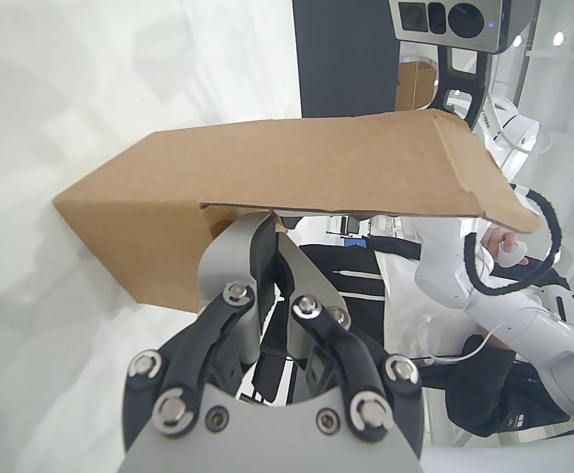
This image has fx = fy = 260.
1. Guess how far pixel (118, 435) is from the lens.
About 0.147 m.
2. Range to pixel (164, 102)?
About 0.173 m.
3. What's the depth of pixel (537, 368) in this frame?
About 0.433 m.
